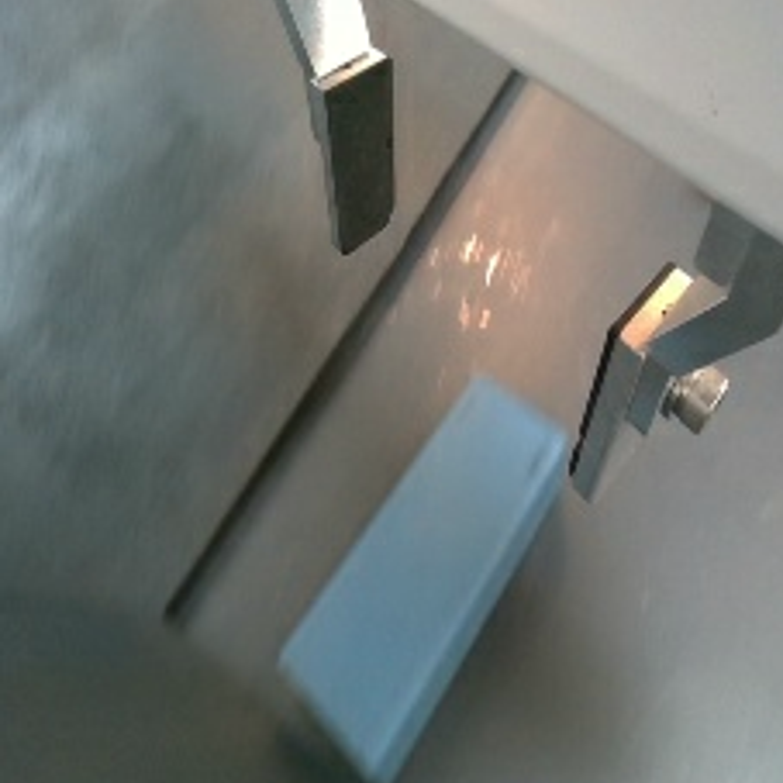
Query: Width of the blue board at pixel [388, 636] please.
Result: 0.045 m
